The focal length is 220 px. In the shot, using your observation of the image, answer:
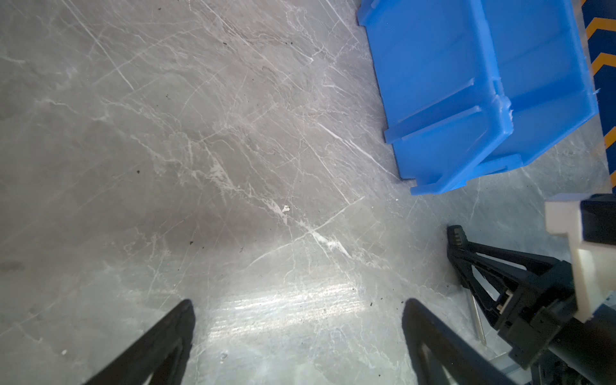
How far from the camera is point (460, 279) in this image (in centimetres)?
27.2

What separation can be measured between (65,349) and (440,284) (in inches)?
13.73

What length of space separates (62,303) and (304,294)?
178 mm

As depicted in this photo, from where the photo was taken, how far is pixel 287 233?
0.674 feet

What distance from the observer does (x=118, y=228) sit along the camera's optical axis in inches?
6.39

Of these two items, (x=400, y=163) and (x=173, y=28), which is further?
(x=400, y=163)

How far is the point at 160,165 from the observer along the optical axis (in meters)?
0.176

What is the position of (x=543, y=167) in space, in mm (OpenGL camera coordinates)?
(408, 34, -364)

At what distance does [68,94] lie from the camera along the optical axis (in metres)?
0.160

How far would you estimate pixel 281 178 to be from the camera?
20.8 cm

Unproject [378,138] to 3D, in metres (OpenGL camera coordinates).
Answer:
(0.090, 0.055, -0.252)

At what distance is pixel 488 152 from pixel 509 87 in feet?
0.525

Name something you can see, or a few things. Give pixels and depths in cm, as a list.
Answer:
- thin silver shaft (477, 318): 27.3 cm

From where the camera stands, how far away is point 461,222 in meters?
0.284

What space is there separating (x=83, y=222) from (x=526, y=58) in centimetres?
44.3

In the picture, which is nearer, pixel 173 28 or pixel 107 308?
pixel 107 308

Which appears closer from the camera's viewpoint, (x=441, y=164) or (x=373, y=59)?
(x=441, y=164)

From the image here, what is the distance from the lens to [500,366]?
11.03 inches
